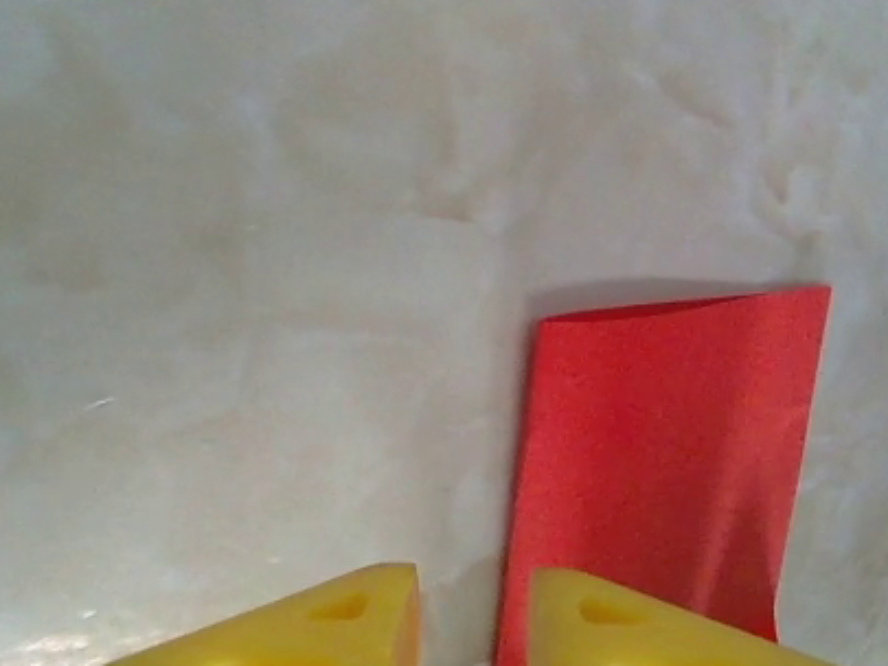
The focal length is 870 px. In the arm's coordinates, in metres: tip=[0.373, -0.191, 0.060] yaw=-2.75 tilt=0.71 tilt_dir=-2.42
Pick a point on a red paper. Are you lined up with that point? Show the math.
Red paper: pixel (665, 408)
Where the gripper would land, going straight down: (284, 469)
Offset right in the image ≈ 0.084 m
Offset up in the image ≈ -0.010 m (measured parallel to the ground, though from here the point appears above the landing spot)
Image right, in the arm's axes = (cos(yaw), sin(yaw)) = (cos(-2.75), sin(-2.75)) = (-0.924, -0.382)
Image up, in the arm's axes = (-sin(yaw), cos(yaw)) = (0.382, -0.924)
Move = offset right × image right + offset up × image up = 0.084 × (-0.924, -0.382) + (-0.010) × (0.382, -0.924) = (-0.081, -0.023) m
Goal = tip + move = (0.373, -0.191) + (-0.081, -0.023) = (0.292, -0.214) m
Distance to move = √((-0.081)² + (-0.023)²) = 0.084 m
Lined up (within 0.02 m)? 0.084 ≥ 0.02, so no
